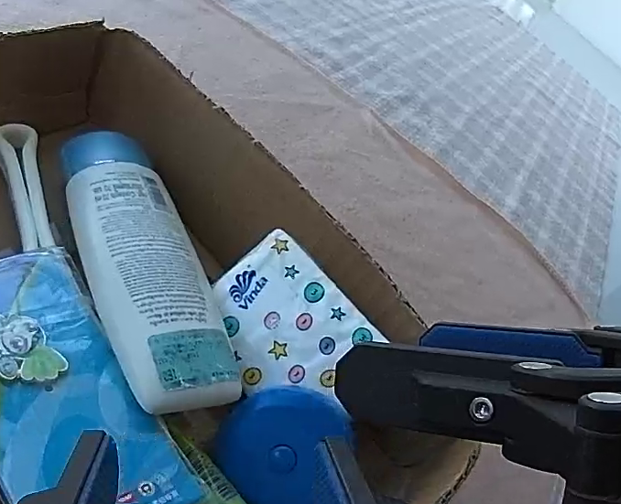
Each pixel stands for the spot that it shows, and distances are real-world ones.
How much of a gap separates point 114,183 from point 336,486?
0.17 m

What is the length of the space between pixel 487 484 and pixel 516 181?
305mm

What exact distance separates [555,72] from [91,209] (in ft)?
2.76

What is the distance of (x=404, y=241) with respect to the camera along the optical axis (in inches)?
13.86

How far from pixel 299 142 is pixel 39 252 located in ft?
0.70

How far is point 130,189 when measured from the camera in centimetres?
22.2

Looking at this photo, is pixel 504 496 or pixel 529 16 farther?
pixel 529 16

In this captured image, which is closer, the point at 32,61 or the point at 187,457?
the point at 187,457

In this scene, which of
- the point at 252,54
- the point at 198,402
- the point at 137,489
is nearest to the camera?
the point at 137,489

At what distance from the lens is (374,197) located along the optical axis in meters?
0.37

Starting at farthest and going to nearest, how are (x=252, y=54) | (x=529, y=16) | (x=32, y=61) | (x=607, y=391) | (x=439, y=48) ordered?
(x=529, y=16) → (x=439, y=48) → (x=252, y=54) → (x=32, y=61) → (x=607, y=391)

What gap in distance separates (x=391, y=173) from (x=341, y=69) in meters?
0.13

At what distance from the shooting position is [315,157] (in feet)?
1.20

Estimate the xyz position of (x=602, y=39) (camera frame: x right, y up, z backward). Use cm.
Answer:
(78.2, 55.9, -126.6)

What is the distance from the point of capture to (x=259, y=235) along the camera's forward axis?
0.25 meters

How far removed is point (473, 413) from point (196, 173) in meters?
0.19

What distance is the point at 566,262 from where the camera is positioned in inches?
17.58

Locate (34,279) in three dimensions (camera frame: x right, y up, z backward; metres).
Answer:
(-0.097, -0.009, -0.183)

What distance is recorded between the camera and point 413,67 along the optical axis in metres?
0.55

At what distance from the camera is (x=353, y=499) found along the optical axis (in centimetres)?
9.1

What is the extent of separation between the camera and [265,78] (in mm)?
406

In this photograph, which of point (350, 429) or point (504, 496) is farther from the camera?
point (504, 496)

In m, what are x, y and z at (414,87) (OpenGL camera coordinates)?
(0.101, 0.155, -0.513)
